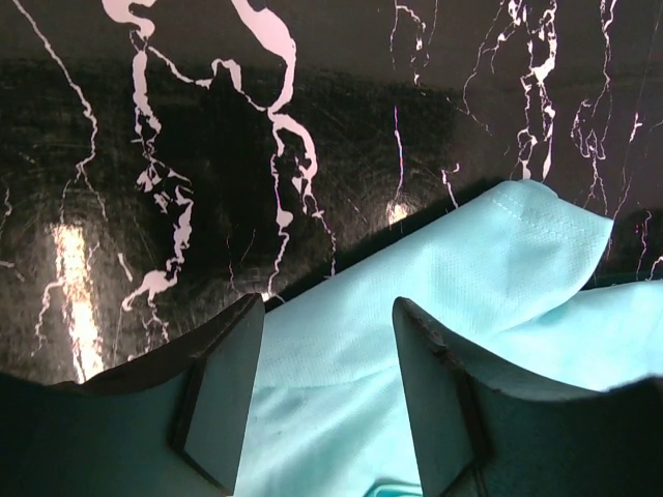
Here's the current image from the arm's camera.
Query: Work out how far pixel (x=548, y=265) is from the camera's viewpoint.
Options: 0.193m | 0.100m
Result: 0.193m
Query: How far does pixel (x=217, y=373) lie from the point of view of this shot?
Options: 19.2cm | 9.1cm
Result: 9.1cm
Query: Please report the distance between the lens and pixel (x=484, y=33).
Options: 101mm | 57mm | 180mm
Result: 180mm
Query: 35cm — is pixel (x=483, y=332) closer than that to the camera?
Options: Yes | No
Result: Yes
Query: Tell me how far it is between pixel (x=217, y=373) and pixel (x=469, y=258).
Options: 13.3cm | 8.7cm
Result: 13.3cm
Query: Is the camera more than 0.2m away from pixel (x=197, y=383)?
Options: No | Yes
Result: No
